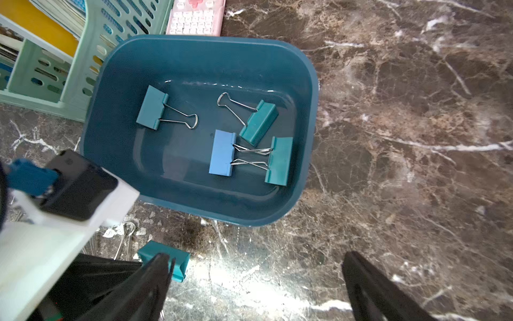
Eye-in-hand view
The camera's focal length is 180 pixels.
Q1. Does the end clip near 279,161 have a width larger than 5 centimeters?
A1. no

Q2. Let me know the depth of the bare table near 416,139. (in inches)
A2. 7.9

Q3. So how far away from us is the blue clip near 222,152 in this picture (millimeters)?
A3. 217

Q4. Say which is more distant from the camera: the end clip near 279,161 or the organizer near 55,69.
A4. organizer

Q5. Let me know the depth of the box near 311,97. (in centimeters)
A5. 16.3

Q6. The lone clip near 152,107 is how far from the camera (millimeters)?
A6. 247

